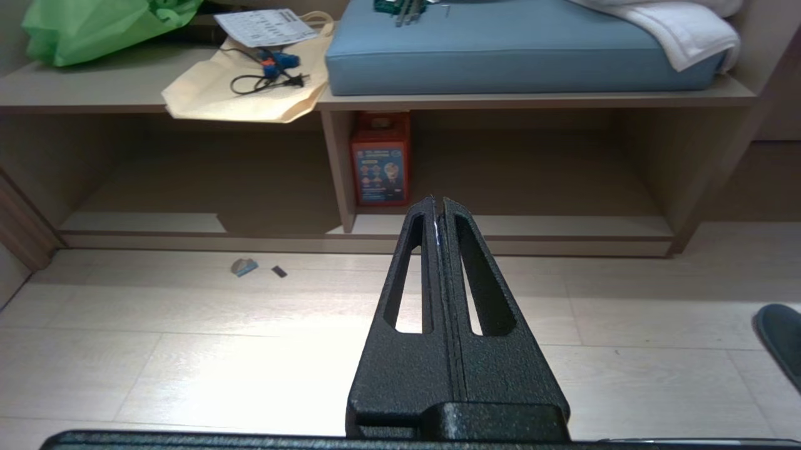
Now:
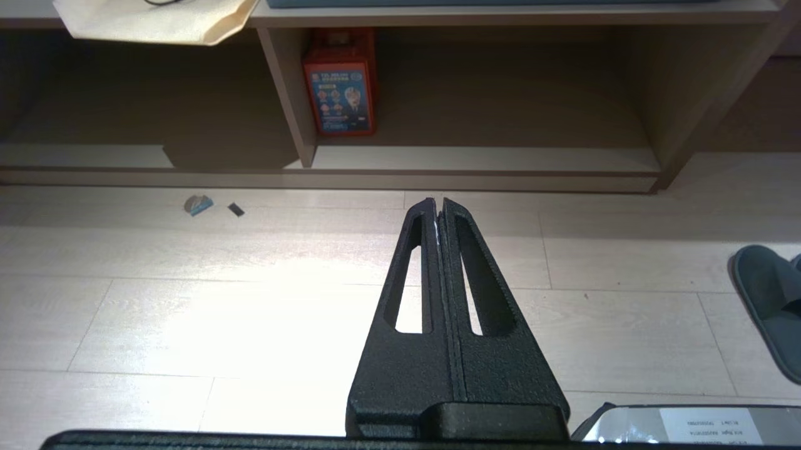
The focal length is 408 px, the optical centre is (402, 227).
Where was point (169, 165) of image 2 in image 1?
[221, 230]
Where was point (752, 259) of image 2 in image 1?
[776, 317]
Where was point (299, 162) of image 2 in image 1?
[341, 228]
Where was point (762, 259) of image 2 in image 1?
[786, 317]
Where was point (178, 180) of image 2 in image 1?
[227, 244]
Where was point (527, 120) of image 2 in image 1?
[546, 193]
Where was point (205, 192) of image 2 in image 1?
[251, 256]
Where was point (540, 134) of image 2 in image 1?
[559, 204]
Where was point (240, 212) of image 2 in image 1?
[283, 274]
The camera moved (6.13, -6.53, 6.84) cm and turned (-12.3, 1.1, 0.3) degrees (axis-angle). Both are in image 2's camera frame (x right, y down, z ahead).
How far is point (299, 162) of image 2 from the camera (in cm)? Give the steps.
Same point in image 1: (341, 228)
Lens distortion: small
Corrected for the turn = (341, 228) rotated by (12.3, -1.1, -0.3) degrees = (331, 139)
Shift in x = 331 - 299 = 32 px
Pixels from centre = 331 - 402 = -71 px
Depth = (focal length * move right - pixels from centre * move ahead) / shift = (408 * 6.13 - (-71) * 6.84) / 32 = (2501.04 - (-485.64)) / 32 = 2986.68 / 32 = 93.3 cm
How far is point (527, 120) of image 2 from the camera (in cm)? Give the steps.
Same point in image 1: (546, 193)
Lens distortion: small
Corrected for the turn = (546, 193) rotated by (12.3, -1.1, -0.3) degrees = (543, 102)
Shift in y = 102 - 120 = -18 px
Pixels from centre = 102 - 227 = -125 px
Depth = (focal length * move down - pixels from centre * move ahead) / shift = (408 * (-6.53) - (-125) * 6.84) / (-18) = (-2664.24 - (-855)) / (-18) = -1809.24 / (-18) = 100.5 cm
